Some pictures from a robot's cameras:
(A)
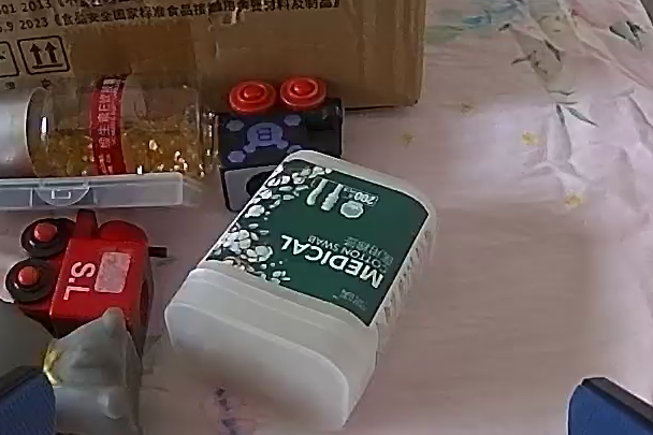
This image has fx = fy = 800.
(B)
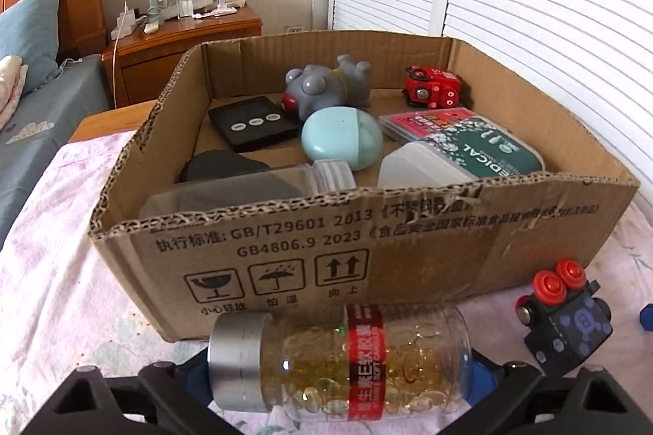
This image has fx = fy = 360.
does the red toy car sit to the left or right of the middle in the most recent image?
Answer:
Right
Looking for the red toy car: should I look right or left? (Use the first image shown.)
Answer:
Left
